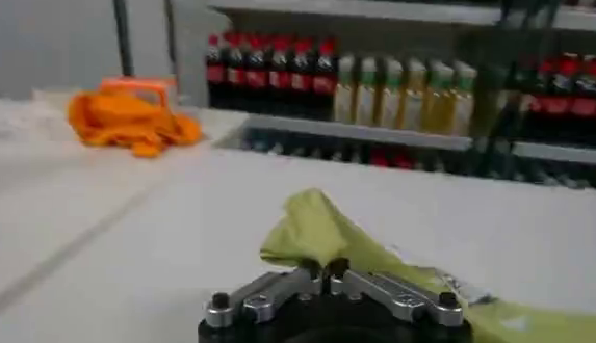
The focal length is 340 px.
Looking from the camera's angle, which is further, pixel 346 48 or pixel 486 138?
pixel 346 48

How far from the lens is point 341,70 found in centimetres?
105.3

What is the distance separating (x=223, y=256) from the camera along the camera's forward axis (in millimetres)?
351

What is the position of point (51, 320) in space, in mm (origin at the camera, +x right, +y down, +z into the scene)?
(-191, 116, 264)

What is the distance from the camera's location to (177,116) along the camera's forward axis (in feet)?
2.341

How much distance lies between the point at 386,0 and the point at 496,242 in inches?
32.31

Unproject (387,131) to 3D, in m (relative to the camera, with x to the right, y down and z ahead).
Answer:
(0.276, -0.123, 1.060)

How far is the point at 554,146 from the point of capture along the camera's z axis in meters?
0.994

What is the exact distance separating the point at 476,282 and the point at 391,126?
78.9 centimetres

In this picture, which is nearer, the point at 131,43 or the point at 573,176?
the point at 573,176

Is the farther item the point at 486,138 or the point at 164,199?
the point at 486,138

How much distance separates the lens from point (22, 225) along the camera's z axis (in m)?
0.380

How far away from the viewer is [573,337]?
0.258m

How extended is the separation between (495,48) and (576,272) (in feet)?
2.581

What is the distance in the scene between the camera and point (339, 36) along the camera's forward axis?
1293 millimetres

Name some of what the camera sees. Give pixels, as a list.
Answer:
- shirt [322,233]

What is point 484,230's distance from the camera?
42.6cm

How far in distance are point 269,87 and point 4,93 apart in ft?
5.689
